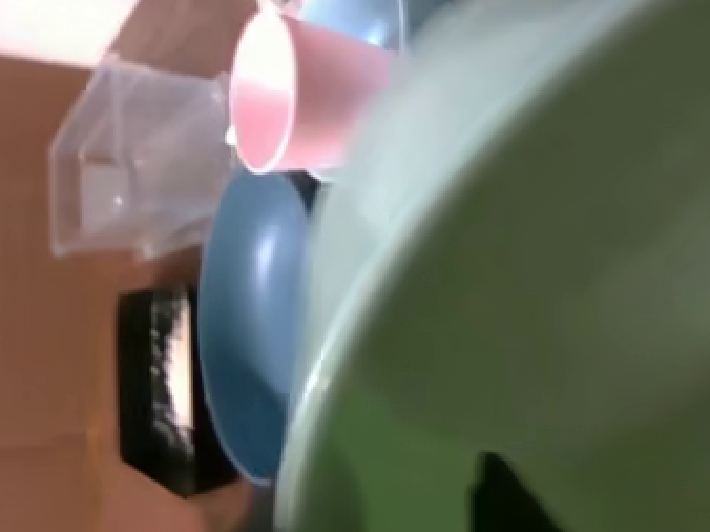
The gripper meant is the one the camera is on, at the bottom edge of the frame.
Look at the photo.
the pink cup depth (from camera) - 29.8 centimeters
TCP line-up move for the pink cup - 3.4 centimeters left, 2.3 centimeters up
